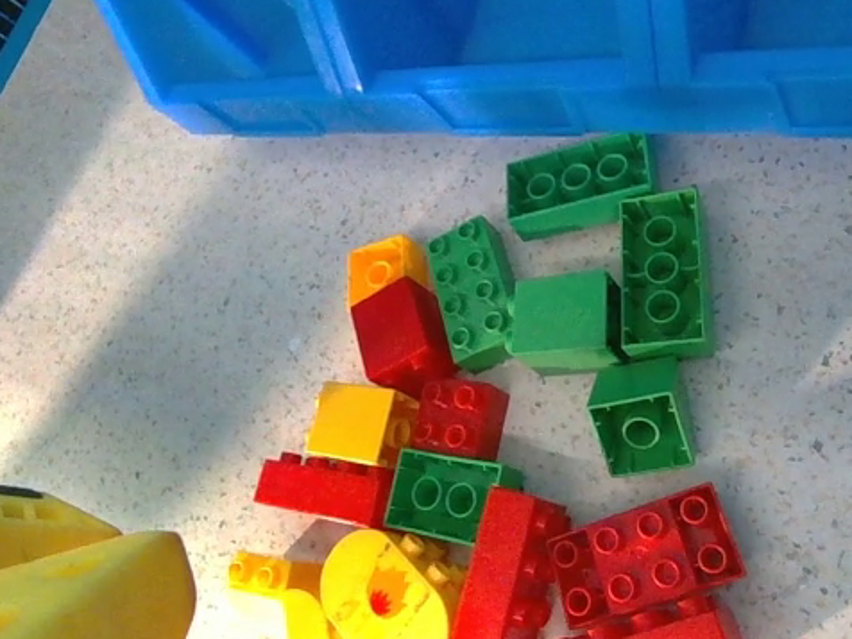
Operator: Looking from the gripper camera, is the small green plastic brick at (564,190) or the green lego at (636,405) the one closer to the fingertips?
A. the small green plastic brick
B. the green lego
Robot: B
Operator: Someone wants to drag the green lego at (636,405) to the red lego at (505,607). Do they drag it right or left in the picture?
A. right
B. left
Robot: B
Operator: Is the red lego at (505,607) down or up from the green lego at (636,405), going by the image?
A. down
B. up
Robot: A
